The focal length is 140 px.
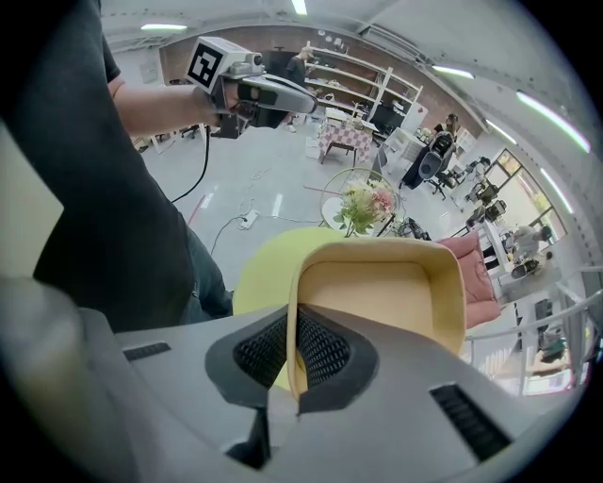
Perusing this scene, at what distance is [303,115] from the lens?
10.070 feet

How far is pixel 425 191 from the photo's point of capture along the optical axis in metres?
2.467

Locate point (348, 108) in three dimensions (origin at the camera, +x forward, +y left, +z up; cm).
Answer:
(297.3, -135.7, 341.1)

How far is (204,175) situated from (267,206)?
1039 mm

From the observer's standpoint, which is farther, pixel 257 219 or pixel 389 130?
pixel 389 130

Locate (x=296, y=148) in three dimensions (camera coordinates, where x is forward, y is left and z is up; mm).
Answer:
(2299, 25, 1541)

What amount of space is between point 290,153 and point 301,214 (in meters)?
1.310

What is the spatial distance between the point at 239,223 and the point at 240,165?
101.8 cm

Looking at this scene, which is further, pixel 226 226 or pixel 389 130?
pixel 389 130

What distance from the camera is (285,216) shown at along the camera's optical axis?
1.506m

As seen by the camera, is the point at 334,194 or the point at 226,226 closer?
the point at 226,226

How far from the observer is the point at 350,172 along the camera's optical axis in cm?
220.1

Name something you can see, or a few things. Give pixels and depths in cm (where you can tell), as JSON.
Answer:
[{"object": "container", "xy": [376, 292]}, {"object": "table", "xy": [259, 265], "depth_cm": 47.5}]

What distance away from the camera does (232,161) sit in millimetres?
1868

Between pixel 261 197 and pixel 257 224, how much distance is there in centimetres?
37.0

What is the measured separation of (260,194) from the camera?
1.605 m

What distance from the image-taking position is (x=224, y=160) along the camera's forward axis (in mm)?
1860

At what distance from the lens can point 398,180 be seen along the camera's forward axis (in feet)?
7.784
